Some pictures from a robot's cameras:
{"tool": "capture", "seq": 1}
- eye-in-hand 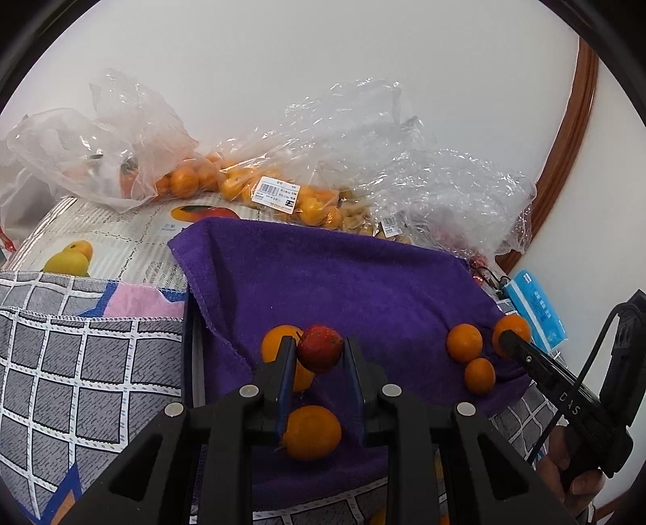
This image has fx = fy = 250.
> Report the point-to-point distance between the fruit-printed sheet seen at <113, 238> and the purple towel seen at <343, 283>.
approximately 0.240 meters
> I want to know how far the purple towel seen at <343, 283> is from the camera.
approximately 0.242 meters
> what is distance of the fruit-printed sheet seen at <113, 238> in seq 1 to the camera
approximately 0.180 meters
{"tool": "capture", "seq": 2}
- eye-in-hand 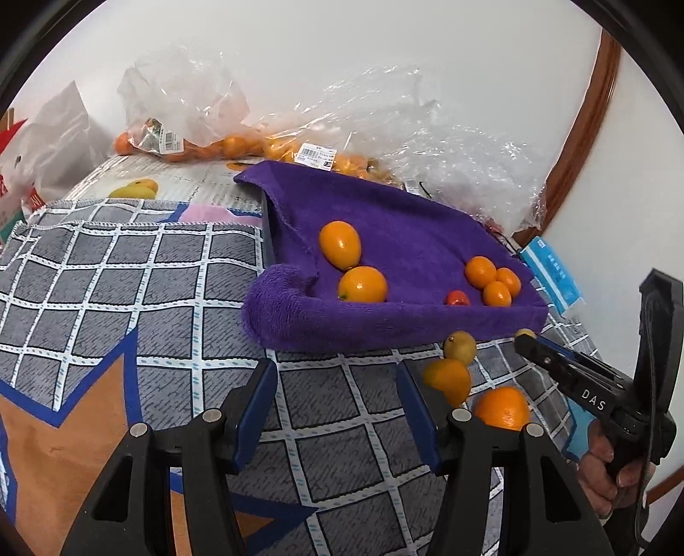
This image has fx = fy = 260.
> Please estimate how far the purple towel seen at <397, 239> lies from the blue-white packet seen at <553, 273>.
approximately 0.335 meters
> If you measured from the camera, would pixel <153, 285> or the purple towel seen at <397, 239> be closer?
pixel <153, 285>
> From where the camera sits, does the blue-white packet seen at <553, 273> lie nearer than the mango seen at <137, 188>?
no
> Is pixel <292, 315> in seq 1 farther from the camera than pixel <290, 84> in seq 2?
no
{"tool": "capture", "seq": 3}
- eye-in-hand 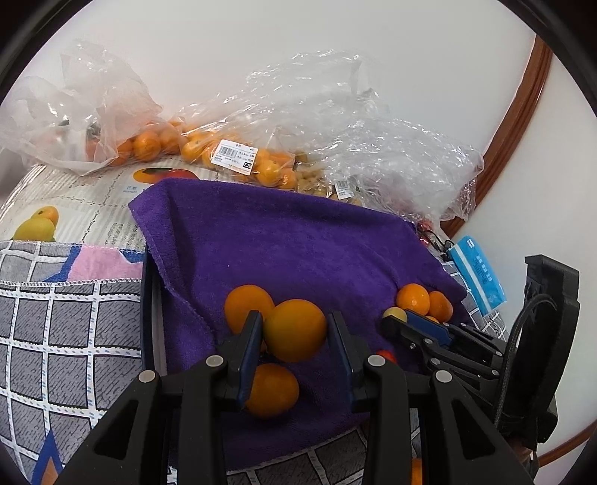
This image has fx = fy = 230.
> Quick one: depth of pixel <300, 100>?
approximately 0.261 meters
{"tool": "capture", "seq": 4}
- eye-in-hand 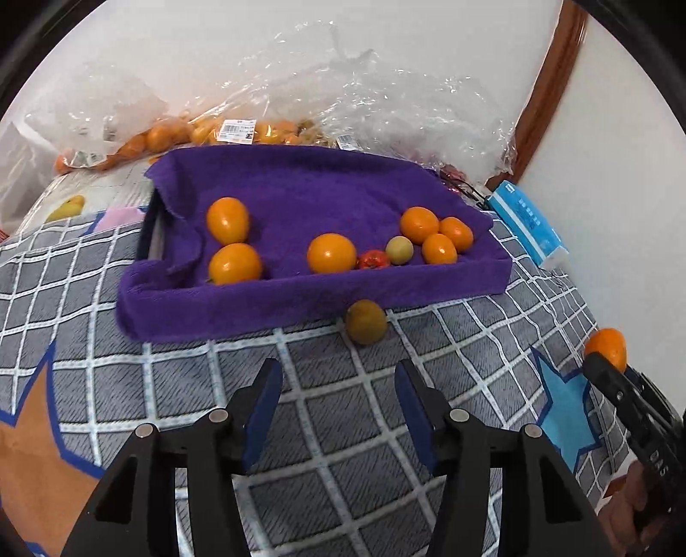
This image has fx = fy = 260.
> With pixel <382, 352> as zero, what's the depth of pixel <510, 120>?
approximately 0.272 meters
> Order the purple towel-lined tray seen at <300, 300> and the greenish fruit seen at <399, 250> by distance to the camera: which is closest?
the purple towel-lined tray
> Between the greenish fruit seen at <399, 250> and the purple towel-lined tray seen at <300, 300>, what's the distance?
approximately 0.105 meters
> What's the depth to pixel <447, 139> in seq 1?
approximately 0.359 meters
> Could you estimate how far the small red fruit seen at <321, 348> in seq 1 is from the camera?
approximately 0.111 meters
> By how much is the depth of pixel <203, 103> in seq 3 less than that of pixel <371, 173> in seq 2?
0.130 meters
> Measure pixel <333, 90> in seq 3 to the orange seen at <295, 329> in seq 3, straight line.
approximately 0.313 meters
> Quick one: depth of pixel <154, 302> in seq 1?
approximately 0.156 meters
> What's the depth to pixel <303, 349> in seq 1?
approximately 0.112 meters
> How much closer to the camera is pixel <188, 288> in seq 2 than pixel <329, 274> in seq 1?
0.099 meters
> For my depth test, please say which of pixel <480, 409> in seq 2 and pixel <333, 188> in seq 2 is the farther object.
pixel <333, 188> in seq 2
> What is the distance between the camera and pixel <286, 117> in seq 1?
approximately 0.259 meters
